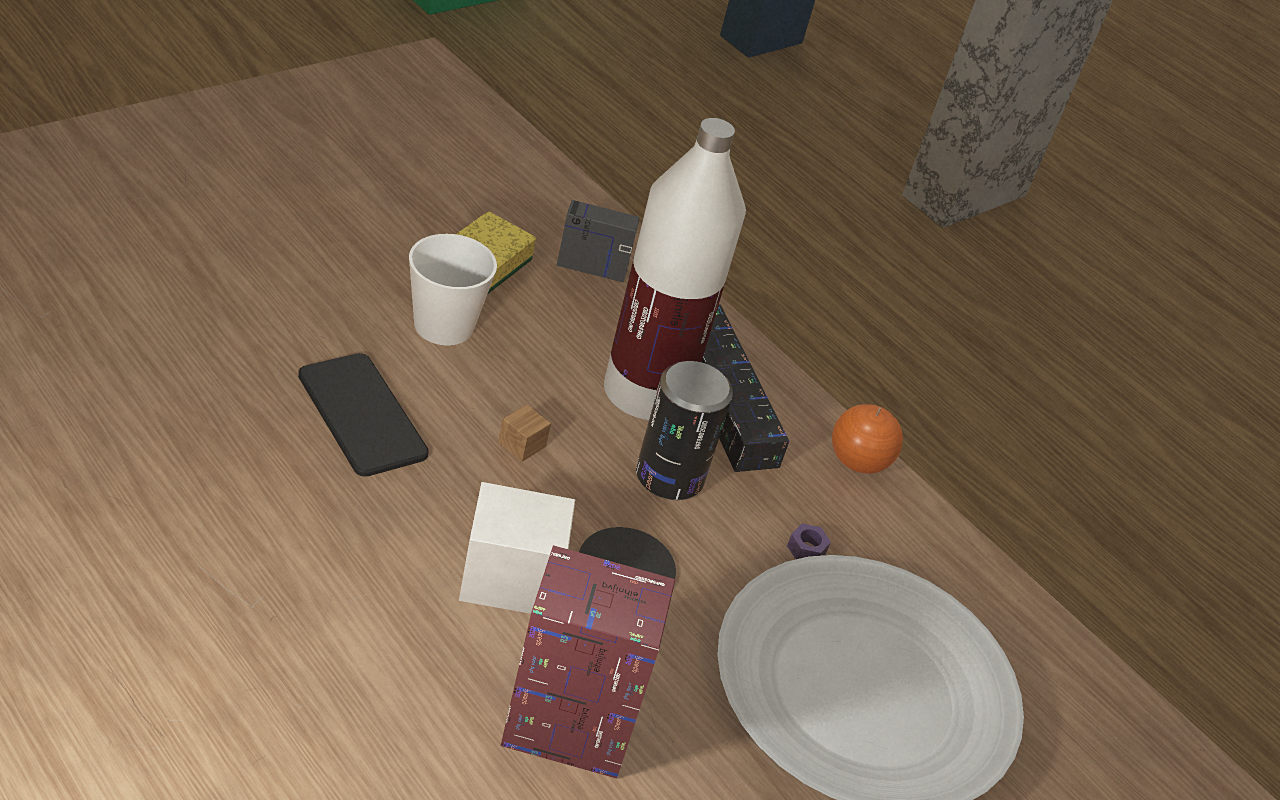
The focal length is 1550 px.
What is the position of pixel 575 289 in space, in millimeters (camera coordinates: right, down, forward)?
(-68, -117, 1632)

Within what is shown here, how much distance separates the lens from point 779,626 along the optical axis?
133.7cm

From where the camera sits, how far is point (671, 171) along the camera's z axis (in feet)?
4.470

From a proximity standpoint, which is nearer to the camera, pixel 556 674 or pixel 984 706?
pixel 556 674

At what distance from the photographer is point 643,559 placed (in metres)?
1.368

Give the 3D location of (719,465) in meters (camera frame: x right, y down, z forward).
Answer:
(0.076, 0.063, 1.480)

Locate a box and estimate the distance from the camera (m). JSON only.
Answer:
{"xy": [586, 661], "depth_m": 1.116}

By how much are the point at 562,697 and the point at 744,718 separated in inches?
6.81

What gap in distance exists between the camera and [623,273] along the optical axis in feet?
5.405

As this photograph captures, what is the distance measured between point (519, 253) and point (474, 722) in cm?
57.1

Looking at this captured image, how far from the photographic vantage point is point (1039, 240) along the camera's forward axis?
139.07 inches

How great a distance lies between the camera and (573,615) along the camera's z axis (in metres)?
1.097

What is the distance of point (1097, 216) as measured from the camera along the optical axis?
11.996 ft

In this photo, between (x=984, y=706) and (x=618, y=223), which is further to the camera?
(x=618, y=223)

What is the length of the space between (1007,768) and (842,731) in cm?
13.5

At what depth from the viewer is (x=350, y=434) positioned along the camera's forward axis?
1.403 m

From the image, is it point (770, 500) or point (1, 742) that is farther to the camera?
point (770, 500)

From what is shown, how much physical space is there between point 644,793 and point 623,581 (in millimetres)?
186

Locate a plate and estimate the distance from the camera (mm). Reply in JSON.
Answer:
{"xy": [869, 682], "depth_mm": 1316}
